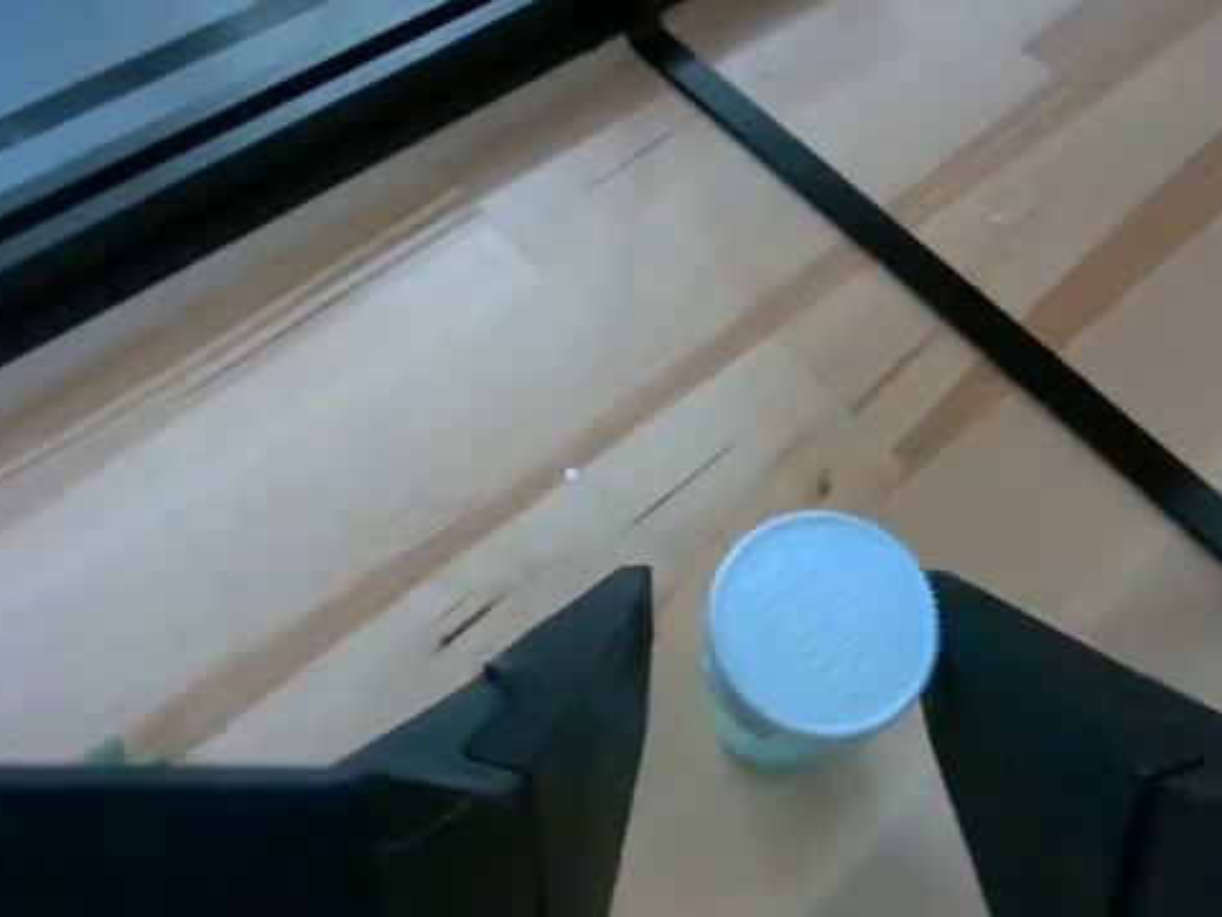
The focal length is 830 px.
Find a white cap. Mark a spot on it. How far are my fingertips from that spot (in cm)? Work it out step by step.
Where the fingertips would meet: at (797, 609), depth ≈ 11.0 cm
White cap: at (823, 632), depth ≈ 9.1 cm
Forward = object depth - fingertip depth = 9.1 - 11.0 = -1.9 cm
Right of the fingertips ≈ 0.1 cm
Down from the fingertips ≈ -0.1 cm
Distance = √(forward² + right² + down²) = √((-1.9)² + 0.1² + (-0.1)²) = 1.9 cm
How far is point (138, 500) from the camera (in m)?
0.153
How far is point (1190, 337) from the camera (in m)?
0.180
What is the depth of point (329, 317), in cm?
17.2
